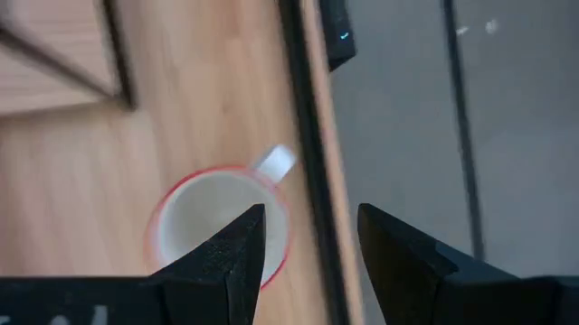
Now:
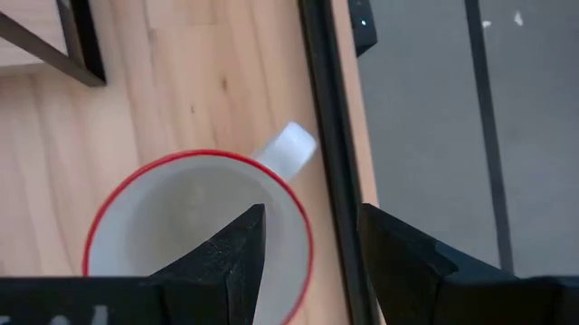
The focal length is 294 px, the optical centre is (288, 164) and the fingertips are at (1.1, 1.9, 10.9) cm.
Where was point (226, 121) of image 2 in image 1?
[227, 137]
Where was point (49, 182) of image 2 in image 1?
[93, 189]
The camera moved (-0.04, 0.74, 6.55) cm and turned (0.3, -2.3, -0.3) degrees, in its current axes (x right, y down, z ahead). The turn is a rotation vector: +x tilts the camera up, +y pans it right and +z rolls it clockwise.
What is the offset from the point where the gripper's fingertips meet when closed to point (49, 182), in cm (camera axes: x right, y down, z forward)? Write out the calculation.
Match in image 1: (93, 189)
Lens distortion: small
Without the rotation = (93, 189) rotated by (-0.3, 2.3, 0.3) degrees = (109, 189)
Parallax in x = 109 - 49 = 60 px
Pixels from centre = 109 - 288 = -179 px
Depth = (focal length * move right - pixels from centre * move ahead) / parallax = (294 * (-0.04) - (-179) * 6.55) / 60 = (-11.76 - (-1172.45)) / 60 = 1160.69 / 60 = 19.3 cm
Right of the camera: about -15.9 cm
Down from the camera: about 1.2 cm
From the fingertips = (right, down, depth) - fingertips = (-15.9, 1.2, 19.3) - (1.1, 1.9, 10.9) = (-17.0, -0.7, 8.4) cm
Is that point where the fingertips would close? no
